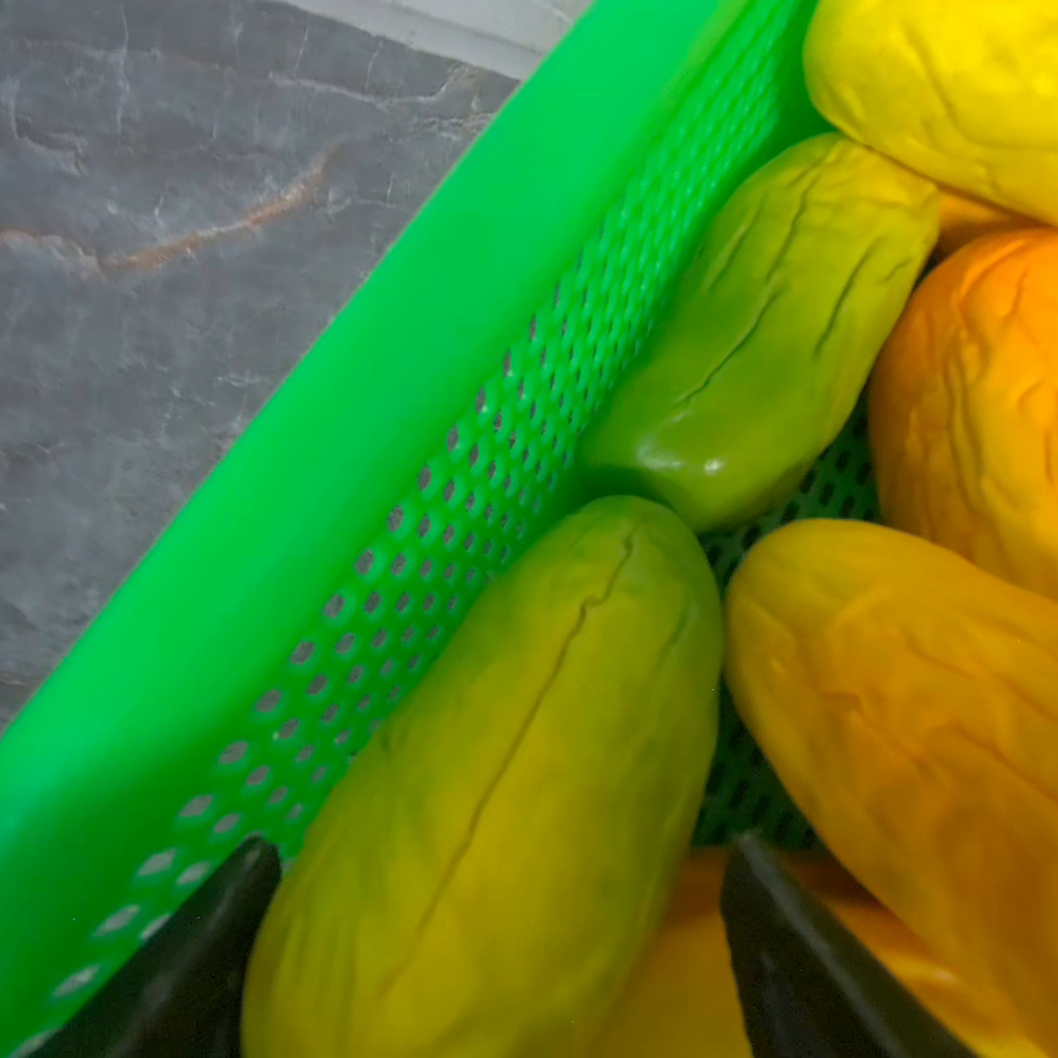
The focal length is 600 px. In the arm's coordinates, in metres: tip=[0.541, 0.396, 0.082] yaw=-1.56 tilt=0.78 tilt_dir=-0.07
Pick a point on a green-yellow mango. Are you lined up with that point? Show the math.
Green-yellow mango: pixel (505, 729)
Where the gripper would land if lowered straight down: (518, 864)
Error right in the picture ≈ -0.004 m
Error up in the picture ≈ 0.019 m
Picture right, in the arm's axes = (cos(yaw), sin(yaw)) = (cos(-1.56), sin(-1.56)) = (0.011, -1.000)
Picture up, in the arm's axes = (-sin(yaw), cos(yaw)) = (1.000, 0.011)
Move = error right × picture right + error up × picture up = -0.004 × (0.011, -1.000) + 0.019 × (1.000, 0.011) = (0.019, 0.004) m
New position = tip + move = (0.541, 0.396) + (0.019, 0.004) = (0.560, 0.400) m
Distance to move = √(0.019² + 0.004²) = 0.019 m
Lined up (within 0.02 m)? 0.019 < 0.02, so yes
